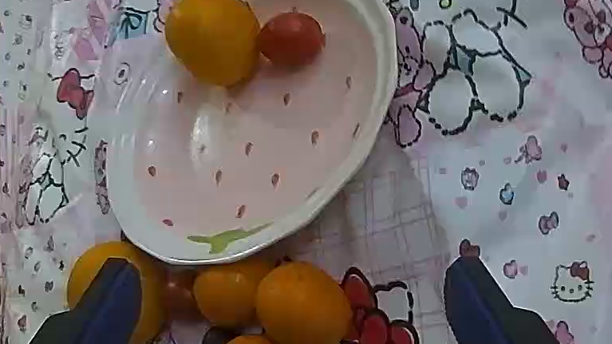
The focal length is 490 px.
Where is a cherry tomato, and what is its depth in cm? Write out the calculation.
Position in the image: (292, 38)
Opposite edges: (270, 61), (313, 18)
Size in the image = sqrt((313 - 270)^2 + (61 - 18)^2) = 61 px
True size ≈ 3.6 cm
Depth = focal length * true size / size in the image = 490 * 3.6 / 61 = 28.9 cm
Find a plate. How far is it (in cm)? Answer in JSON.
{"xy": [212, 172], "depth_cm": 29.6}
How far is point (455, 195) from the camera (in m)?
0.200
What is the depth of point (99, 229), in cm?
32.2
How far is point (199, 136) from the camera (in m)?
0.315
